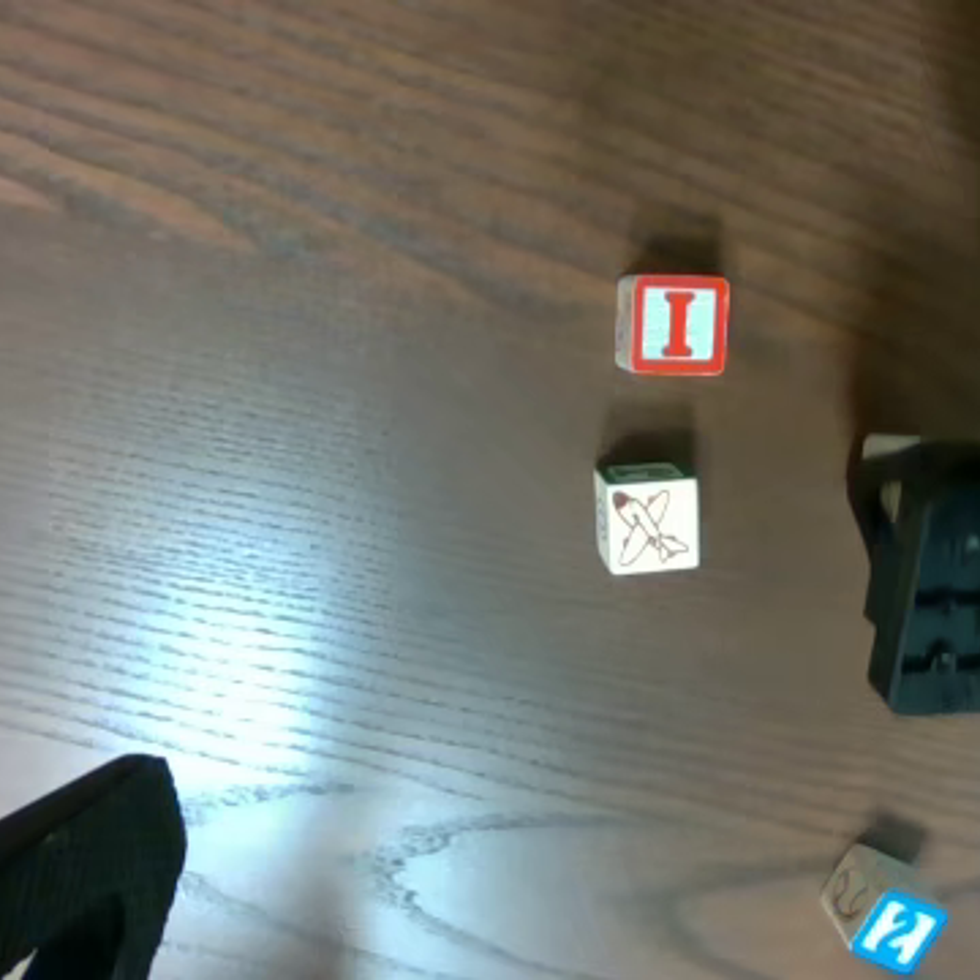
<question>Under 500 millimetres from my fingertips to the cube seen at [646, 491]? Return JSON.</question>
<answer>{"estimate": true}</answer>
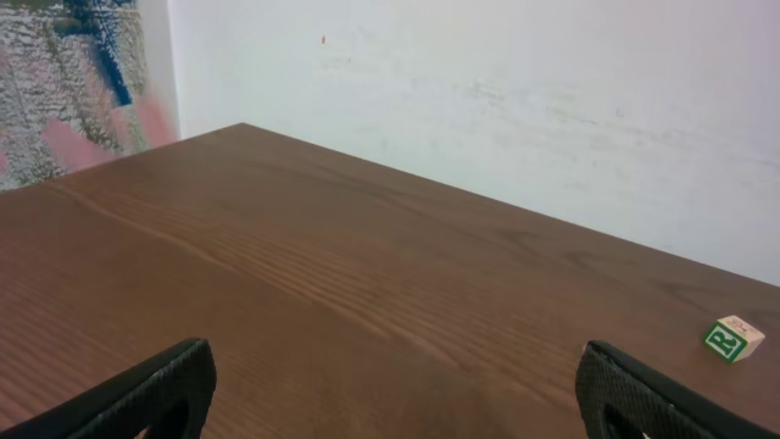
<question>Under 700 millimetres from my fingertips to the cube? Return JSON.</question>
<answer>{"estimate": true}</answer>
